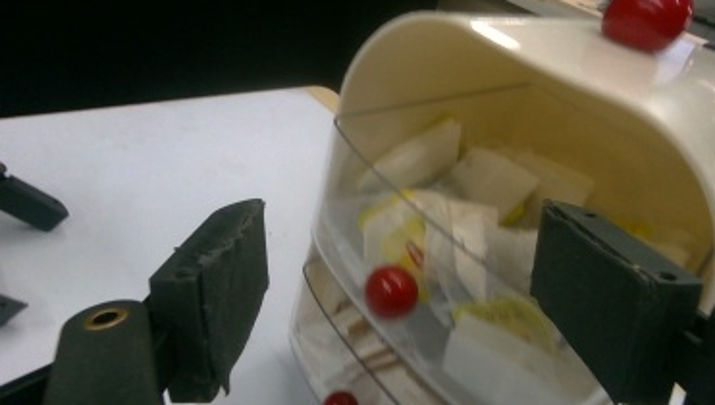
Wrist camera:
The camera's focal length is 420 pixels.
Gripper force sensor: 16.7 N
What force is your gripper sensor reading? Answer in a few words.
It reads 16.7 N.
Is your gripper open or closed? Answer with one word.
Open
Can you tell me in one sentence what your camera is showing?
My open gripper is in front of a cream-coloured container with clear fronts and round red knobs, holding white and yellow packets, next to a white surface.
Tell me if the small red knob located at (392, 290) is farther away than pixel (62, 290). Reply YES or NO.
NO
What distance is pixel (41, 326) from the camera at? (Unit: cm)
23.6 cm
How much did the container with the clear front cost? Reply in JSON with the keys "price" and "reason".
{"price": null, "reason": "I can't tell the price from the photo."}
